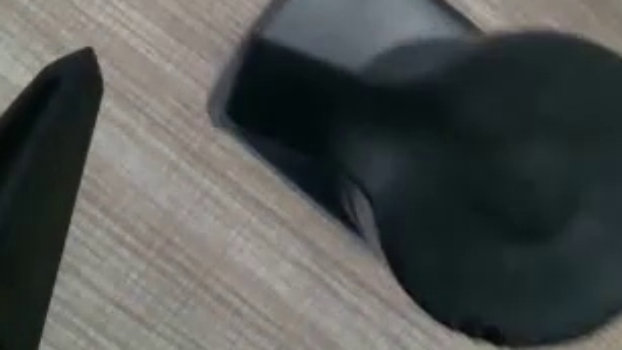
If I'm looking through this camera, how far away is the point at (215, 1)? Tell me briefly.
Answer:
The distance between the lens and the point at (215, 1) is 0.184 metres.
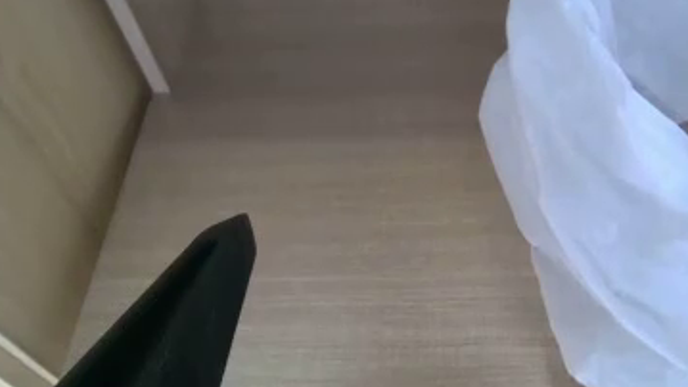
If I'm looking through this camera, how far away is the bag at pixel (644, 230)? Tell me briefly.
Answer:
The distance between the lens and the bag at pixel (644, 230) is 0.336 metres.
